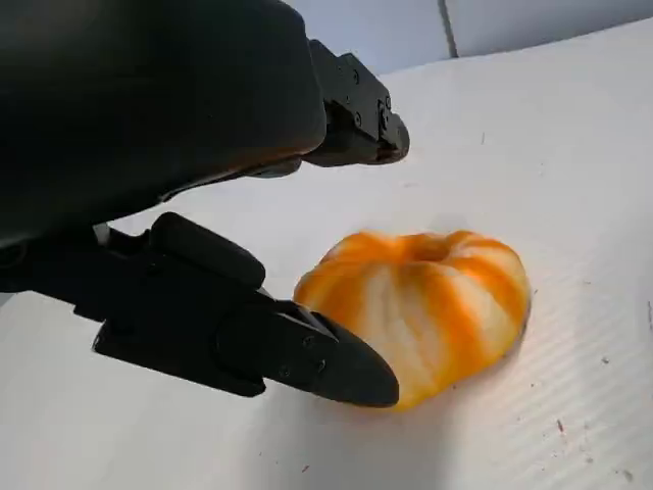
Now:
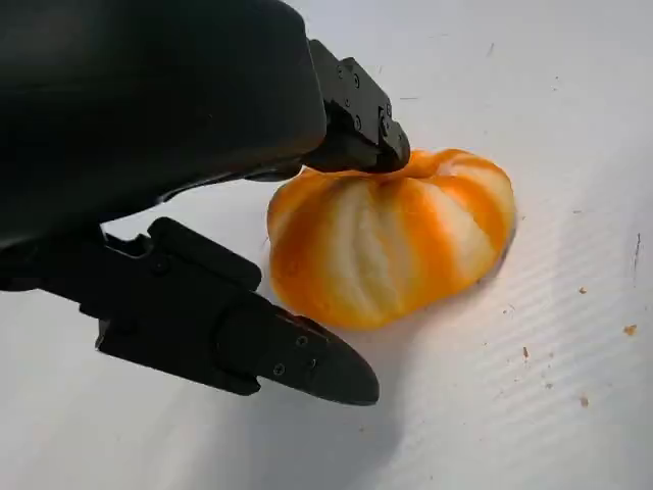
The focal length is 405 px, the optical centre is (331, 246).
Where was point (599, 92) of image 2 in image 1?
[588, 174]
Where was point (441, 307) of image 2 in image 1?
[469, 384]
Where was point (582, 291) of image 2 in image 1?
[605, 361]
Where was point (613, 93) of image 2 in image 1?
[601, 175]
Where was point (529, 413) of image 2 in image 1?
out of view
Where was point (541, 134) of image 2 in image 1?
[541, 213]
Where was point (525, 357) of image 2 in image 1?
[561, 431]
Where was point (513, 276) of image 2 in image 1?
[536, 349]
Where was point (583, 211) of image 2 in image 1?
[592, 283]
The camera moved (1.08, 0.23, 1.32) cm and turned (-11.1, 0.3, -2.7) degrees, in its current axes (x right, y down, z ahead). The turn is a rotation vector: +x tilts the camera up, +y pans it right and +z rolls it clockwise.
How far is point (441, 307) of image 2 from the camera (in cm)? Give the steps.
In image 1: (469, 384)
Lens distortion: small
Corrected for the turn = (469, 384) rotated by (11.1, -0.3, 2.7) degrees = (456, 307)
Shift in x = 456 − 441 = 15 px
Pixels from centre = 456 − 331 = 125 px
Depth = (focal length × move right − pixels from centre × move ahead) / shift = (405 × 1.08 − 125 × 1.32) / 15 = (437.4 − 165) / 15 = 272.4 / 15 = 18.2 cm
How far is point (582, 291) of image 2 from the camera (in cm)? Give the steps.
In image 1: (605, 361)
Lens distortion: small
Corrected for the turn = (605, 361) rotated by (11.1, -0.3, 2.7) degrees = (588, 291)
Shift in x = 588 − 582 = 6 px, too small to triangulate
Depth by eye ≈ 15.5 cm
